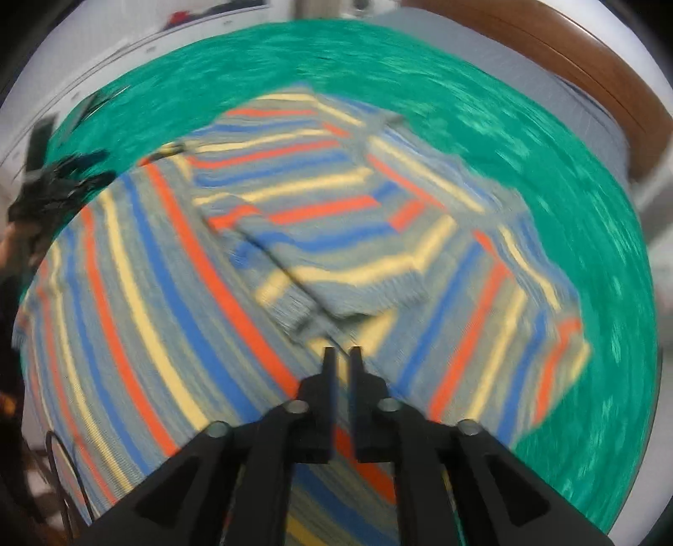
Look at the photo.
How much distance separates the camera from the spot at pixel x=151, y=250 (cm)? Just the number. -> 14.4
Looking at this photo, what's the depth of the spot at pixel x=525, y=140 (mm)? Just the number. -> 277
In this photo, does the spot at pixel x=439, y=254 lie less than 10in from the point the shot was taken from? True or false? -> true
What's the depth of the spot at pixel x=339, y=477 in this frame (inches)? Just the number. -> 4.1
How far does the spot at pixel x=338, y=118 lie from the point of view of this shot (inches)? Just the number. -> 8.7
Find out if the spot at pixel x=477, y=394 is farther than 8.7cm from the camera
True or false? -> true
